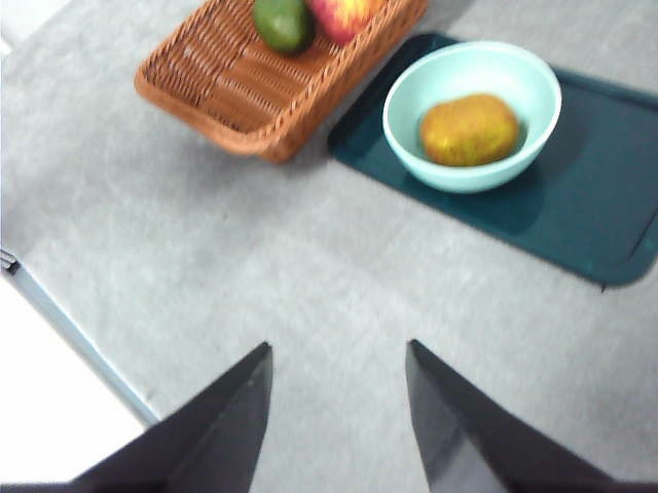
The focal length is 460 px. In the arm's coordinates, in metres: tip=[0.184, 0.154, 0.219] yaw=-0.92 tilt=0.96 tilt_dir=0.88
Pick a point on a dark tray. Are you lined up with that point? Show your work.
Dark tray: at (590, 194)
Going straight down, the gripper lands at: (432, 456)
Error right in the image ≈ 0.129 m
Error up in the image ≈ 0.168 m
Image right, in the arm's axes = (cos(yaw), sin(yaw)) = (cos(-0.92), sin(-0.92)) = (0.606, -0.796)
Image up, in the arm's axes = (-sin(yaw), cos(yaw)) = (0.796, 0.606)
Move = error right × image right + error up × image up = 0.129 × (0.606, -0.796) + 0.168 × (0.796, 0.606) = (0.212, -0.001) m
Target = tip + move = (0.184, 0.154) + (0.212, -0.001) = (0.396, 0.153) m
Distance to move = √(0.212² + (-0.001)²) = 0.212 m
Lined up (within 0.02 m)? 0.212 ≥ 0.02, so no
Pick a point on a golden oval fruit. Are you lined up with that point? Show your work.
Golden oval fruit: at (469, 128)
Going straight down, the gripper lands at: (432, 456)
Error right in the image ≈ 0.053 m
Error up in the image ≈ 0.206 m
Image right, in the arm's axes = (cos(yaw), sin(yaw)) = (cos(-0.92), sin(-0.92)) = (0.606, -0.796)
Image up, in the arm's axes = (-sin(yaw), cos(yaw)) = (0.796, 0.606)
Move = error right × image right + error up × image up = 0.053 × (0.606, -0.796) + 0.206 × (0.796, 0.606) = (0.196, 0.083) m
Target = tip + move = (0.184, 0.154) + (0.196, 0.083) = (0.380, 0.237) m
Distance to move = √(0.196² + 0.083²) = 0.213 m
Lined up (within 0.02 m)? 0.213 ≥ 0.02, so no
